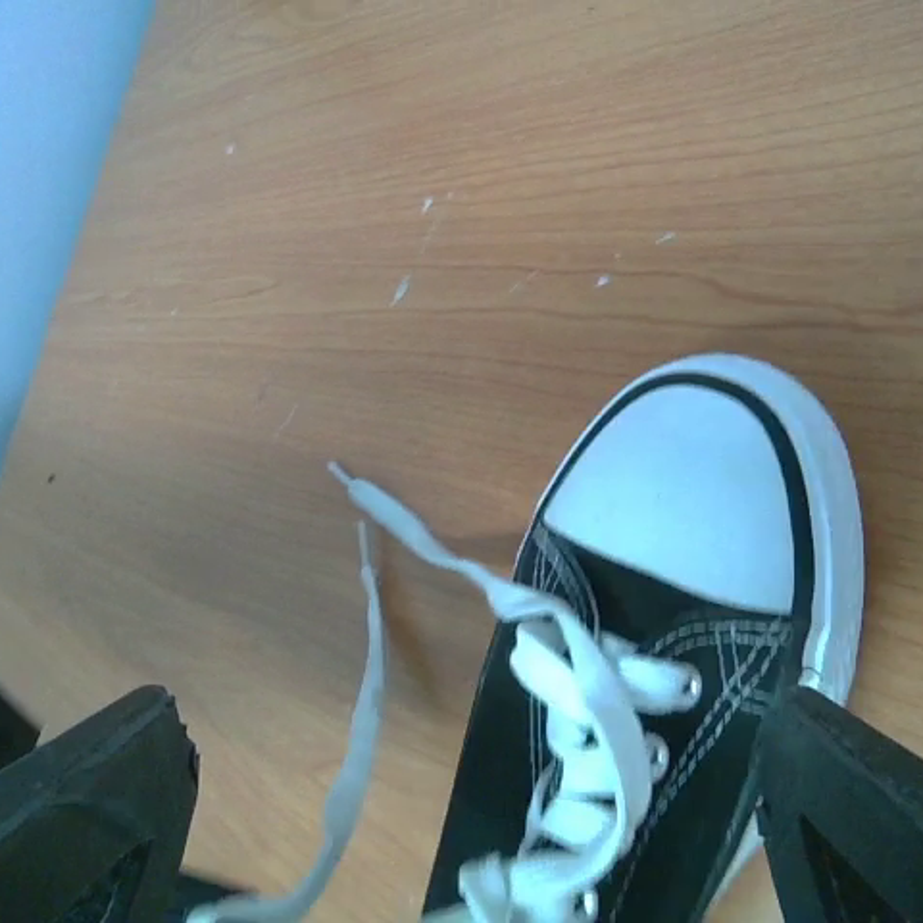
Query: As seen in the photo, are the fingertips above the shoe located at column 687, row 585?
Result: no
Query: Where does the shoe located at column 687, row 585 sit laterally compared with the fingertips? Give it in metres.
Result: 0.047 metres right
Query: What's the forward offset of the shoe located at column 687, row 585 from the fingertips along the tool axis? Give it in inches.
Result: 2.6 inches
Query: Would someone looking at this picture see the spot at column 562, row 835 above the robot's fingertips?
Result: no
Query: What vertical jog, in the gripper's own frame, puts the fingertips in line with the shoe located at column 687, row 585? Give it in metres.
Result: 0.025 metres down
